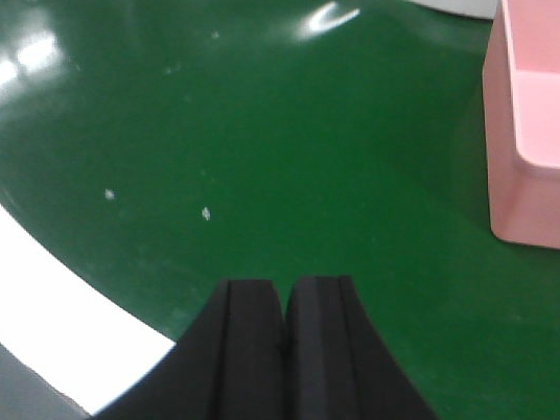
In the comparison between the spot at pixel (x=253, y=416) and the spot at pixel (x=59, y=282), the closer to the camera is the spot at pixel (x=253, y=416).
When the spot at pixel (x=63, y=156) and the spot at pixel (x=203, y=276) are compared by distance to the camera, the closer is the spot at pixel (x=203, y=276).
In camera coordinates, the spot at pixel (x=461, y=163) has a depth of 447 mm.
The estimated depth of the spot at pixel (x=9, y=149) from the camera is 471 mm.
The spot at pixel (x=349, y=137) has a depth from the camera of 472 mm.
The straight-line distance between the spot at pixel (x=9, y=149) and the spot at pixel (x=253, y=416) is 469 mm.
